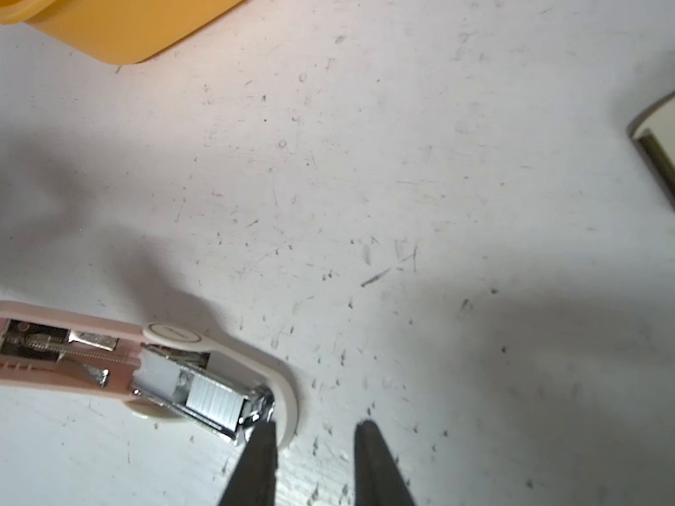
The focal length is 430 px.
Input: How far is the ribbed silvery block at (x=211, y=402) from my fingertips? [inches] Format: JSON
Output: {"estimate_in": 2.7}
